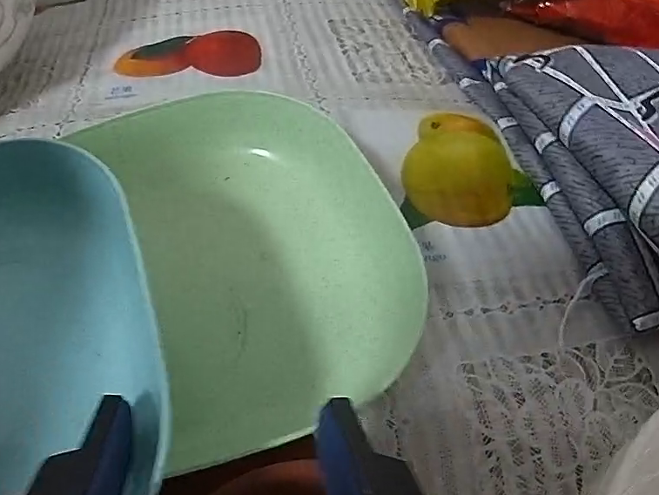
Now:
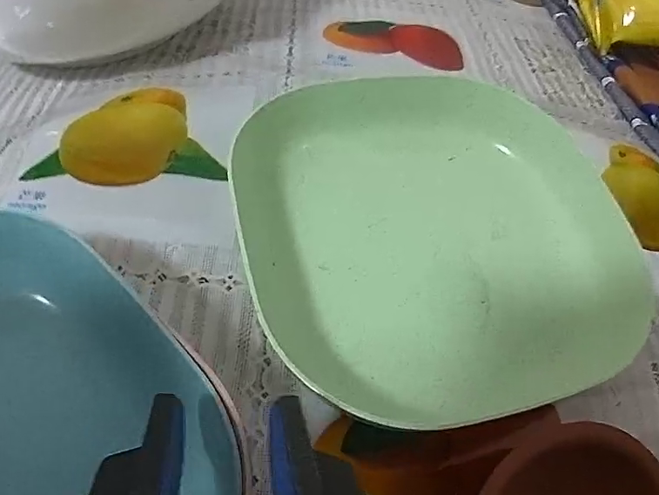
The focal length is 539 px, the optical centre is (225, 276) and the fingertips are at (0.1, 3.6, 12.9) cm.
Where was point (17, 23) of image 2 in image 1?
out of view
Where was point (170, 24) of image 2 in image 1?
out of view
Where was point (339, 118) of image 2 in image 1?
[103, 160]
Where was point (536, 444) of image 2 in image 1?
out of view
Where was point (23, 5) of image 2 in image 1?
out of view
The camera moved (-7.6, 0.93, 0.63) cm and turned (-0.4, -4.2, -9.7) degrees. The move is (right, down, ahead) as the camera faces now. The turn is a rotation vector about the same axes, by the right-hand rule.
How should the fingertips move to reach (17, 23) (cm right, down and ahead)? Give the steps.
Match in image 1: out of view, so can't triangulate
Depth ≈ 21.8 cm
Right of the camera ≈ -9.7 cm
Down from the camera ≈ -11.8 cm
Offset = (right, down, depth) − fingertips = (-9.7, -11.8, 21.8) − (0.1, 3.6, 12.9) = (-9.8, -15.4, 8.9) cm
Between the fingers? no
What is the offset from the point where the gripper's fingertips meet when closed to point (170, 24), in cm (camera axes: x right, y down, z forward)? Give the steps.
Match in image 1: out of view, so can't triangulate
Depth ≈ 24.2 cm
Right of the camera ≈ -2.7 cm
Down from the camera ≈ -12.3 cm
Offset = (right, down, depth) − fingertips = (-2.7, -12.3, 24.2) − (0.1, 3.6, 12.9) = (-2.8, -15.9, 11.3) cm
Between the fingers? no
